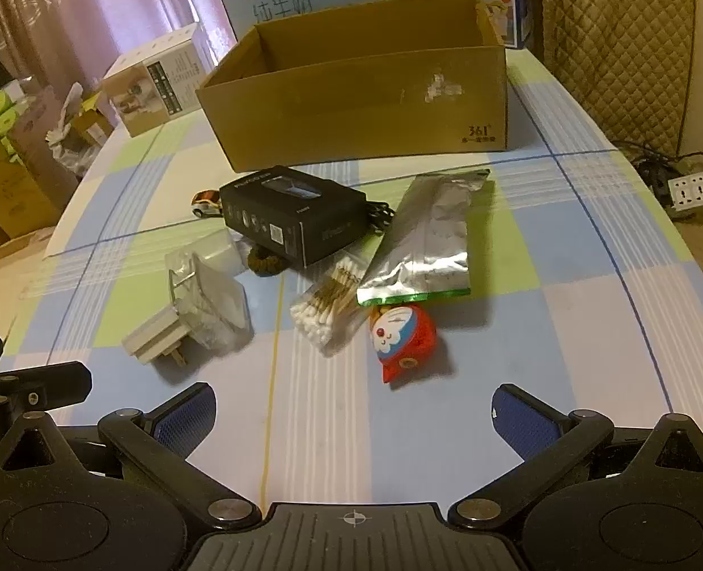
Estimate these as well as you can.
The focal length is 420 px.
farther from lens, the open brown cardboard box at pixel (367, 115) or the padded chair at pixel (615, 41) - The padded chair
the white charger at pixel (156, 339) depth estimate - 31.0 centimeters
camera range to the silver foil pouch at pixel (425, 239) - 30.1 centimeters
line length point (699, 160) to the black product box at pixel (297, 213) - 94.2 centimeters
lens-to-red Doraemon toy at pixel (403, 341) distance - 27.1 centimeters
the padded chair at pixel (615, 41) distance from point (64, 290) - 103.7 centimeters
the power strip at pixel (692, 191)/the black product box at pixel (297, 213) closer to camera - The black product box
